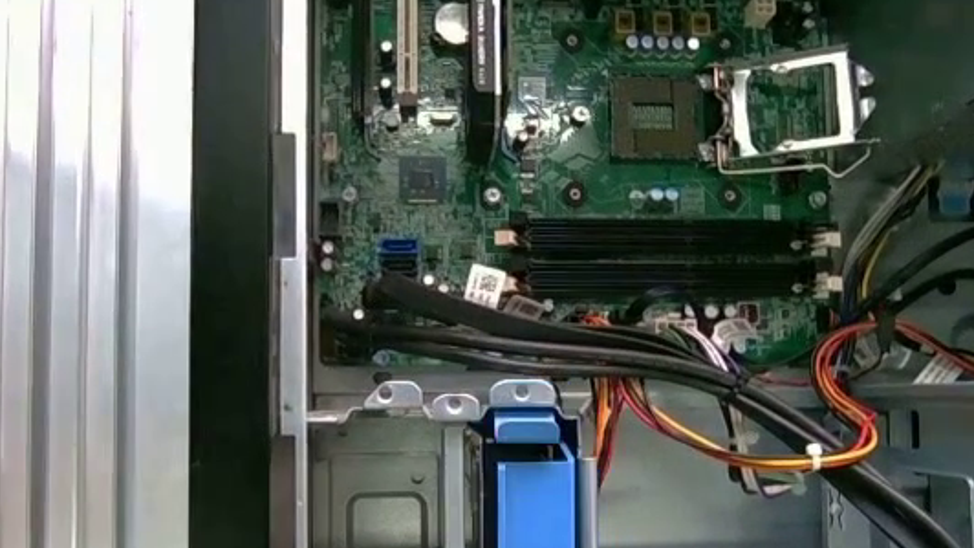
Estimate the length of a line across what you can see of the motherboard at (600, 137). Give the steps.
Actual size: about 23.1 cm
Opposite edges: (320, 135), (807, 139)
Apparent size = sqrt((807 - 320)^2 + (139 - 135)^2) = 487 px
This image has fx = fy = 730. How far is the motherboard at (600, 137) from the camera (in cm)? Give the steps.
Distance from the camera = focal length * actual size / apparent size = 730 * 23.1 / 487 = 34.6 cm
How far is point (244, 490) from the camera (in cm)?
17.2
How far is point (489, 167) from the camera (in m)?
0.335
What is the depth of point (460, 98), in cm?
33.7
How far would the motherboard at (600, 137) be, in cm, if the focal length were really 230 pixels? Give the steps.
Distance from the camera = focal length * actual size / apparent size = 230 * 23.1 / 487 = 10.9 cm
